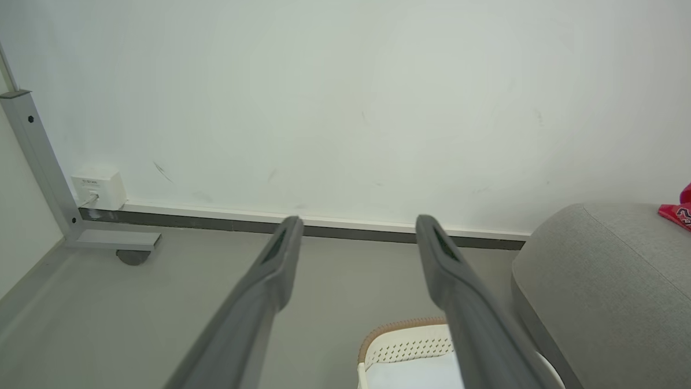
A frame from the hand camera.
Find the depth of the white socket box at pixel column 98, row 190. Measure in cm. 67.4
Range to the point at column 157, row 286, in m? 0.635
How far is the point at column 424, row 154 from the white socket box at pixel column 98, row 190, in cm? 80.6
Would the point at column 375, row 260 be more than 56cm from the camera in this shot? Yes
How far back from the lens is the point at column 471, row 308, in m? 0.068
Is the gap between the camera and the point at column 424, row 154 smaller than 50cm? No
